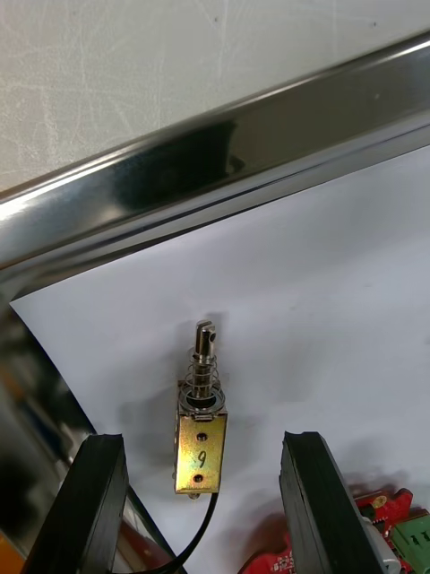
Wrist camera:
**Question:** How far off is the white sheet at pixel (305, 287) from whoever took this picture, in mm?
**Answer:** 101 millimeters.

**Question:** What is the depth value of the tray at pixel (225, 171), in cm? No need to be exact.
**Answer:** 6 centimeters.

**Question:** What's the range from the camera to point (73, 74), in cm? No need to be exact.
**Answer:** 8 centimeters.

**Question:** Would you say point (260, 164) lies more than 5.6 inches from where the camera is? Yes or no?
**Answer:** No.

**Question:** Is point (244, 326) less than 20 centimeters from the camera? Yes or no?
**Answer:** Yes.

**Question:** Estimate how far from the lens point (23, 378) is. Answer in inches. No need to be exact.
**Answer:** 4 inches.

